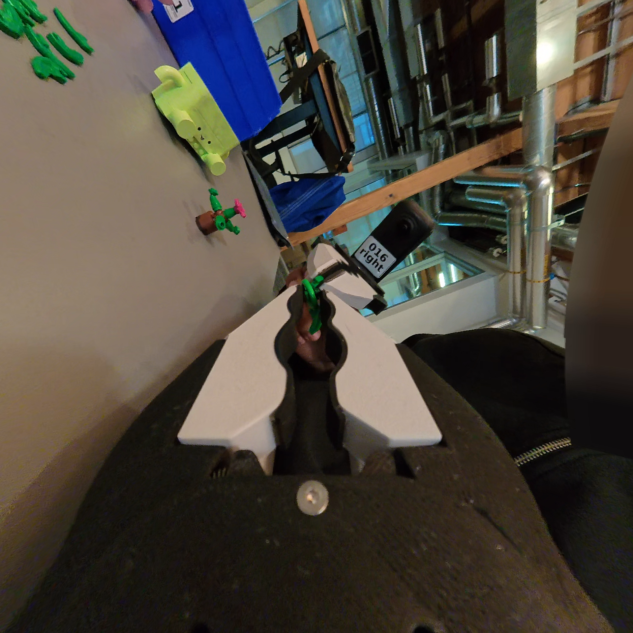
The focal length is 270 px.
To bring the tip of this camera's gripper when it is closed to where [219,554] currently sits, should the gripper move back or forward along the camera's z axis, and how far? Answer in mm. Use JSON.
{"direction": "back", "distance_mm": 109}

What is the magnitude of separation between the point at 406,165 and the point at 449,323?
8.689 feet

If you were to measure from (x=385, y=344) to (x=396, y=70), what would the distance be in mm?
5771

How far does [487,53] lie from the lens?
7.215 ft

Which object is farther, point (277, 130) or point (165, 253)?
point (277, 130)

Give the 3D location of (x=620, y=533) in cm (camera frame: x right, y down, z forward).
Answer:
(18.7, 13.4, 16.3)

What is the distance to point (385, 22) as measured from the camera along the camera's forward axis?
3868mm

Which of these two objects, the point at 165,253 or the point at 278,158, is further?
the point at 278,158

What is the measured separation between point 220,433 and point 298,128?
19.451 ft

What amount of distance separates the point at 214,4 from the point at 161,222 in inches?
12.84

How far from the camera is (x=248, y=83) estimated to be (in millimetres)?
343

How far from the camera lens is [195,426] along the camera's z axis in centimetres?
6.7

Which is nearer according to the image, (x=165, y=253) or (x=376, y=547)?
(x=376, y=547)

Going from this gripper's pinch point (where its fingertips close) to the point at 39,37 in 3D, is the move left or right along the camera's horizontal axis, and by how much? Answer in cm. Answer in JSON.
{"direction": "left", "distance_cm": 12.5}

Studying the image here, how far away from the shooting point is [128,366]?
104mm

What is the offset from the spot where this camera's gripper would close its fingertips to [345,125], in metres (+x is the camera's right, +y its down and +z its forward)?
(0.154, -1.019, 1.284)

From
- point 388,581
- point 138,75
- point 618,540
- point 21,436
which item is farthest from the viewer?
point 138,75

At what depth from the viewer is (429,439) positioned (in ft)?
0.21

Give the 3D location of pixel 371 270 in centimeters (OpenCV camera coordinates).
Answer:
(6.2, -5.2, 30.1)

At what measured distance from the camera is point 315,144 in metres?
2.38

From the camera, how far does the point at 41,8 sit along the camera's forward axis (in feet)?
0.43

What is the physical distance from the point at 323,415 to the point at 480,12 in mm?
4484

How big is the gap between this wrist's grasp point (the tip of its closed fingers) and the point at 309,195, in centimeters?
194.6

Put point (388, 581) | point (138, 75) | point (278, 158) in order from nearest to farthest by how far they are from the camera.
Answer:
point (388, 581), point (138, 75), point (278, 158)

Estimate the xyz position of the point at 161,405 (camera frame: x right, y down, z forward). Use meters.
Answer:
(-0.042, 0.024, 0.072)

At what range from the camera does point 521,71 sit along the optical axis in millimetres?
2019

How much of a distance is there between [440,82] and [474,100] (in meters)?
0.72
